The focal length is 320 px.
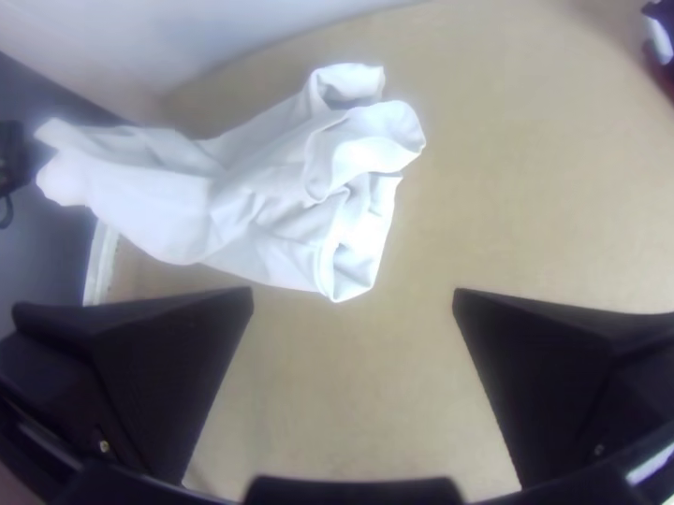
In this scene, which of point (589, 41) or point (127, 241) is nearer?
point (589, 41)

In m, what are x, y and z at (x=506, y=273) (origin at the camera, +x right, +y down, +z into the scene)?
(0.126, 0.019, 0.217)

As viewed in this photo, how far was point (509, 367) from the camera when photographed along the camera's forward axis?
0.234 ft

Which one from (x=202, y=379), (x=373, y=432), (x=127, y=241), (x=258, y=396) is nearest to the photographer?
(x=202, y=379)

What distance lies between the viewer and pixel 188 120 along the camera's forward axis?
593 millimetres

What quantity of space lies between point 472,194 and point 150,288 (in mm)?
543

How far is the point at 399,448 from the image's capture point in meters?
0.23

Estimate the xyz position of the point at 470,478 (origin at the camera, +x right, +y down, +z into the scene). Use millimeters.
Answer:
(100, 185, 193)

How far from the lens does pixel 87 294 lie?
784mm

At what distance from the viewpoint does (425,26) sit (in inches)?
11.93

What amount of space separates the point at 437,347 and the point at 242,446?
266 millimetres

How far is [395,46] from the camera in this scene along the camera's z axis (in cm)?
32.1

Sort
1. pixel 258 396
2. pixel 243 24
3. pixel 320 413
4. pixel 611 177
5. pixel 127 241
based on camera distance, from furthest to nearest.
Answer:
pixel 127 241, pixel 243 24, pixel 258 396, pixel 320 413, pixel 611 177

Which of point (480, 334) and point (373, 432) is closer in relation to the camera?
point (480, 334)

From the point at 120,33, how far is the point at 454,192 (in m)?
0.93

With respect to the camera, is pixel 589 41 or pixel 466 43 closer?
pixel 589 41

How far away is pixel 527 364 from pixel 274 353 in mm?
294

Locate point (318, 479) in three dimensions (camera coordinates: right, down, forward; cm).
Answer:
(-2.2, 23.0, 26.4)

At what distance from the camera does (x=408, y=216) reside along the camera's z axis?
0.894 ft

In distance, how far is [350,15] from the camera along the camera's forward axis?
464mm

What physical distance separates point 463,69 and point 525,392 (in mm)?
309

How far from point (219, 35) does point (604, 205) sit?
77.2 centimetres

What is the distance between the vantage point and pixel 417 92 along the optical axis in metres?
0.29
